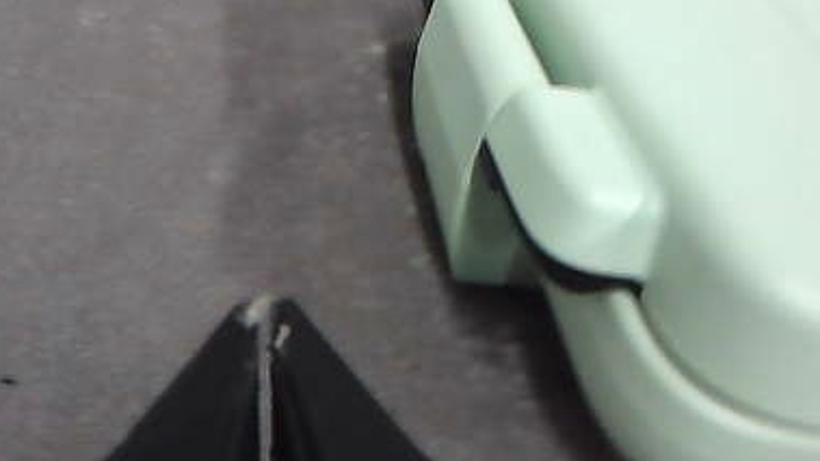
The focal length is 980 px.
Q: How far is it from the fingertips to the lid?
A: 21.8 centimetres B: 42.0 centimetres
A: A
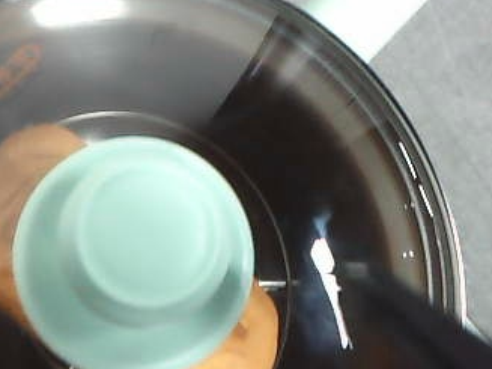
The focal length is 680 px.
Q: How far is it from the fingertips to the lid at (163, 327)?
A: 1.3 centimetres.
